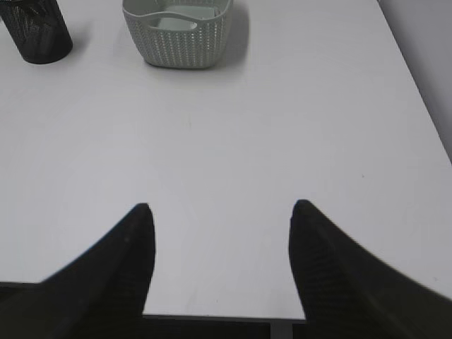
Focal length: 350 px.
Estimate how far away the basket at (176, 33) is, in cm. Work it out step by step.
Physical size ≈ 13.5 cm
Edges: (131, 34), (228, 34)
Apparent size = 228 - 131 = 97 px
Distance from the camera = focal length · physical size / apparent size = 350 · 13.5 / 97 = 48.7 cm
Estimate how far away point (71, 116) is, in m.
0.46
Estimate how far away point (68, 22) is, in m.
0.59
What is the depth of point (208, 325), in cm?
31.4
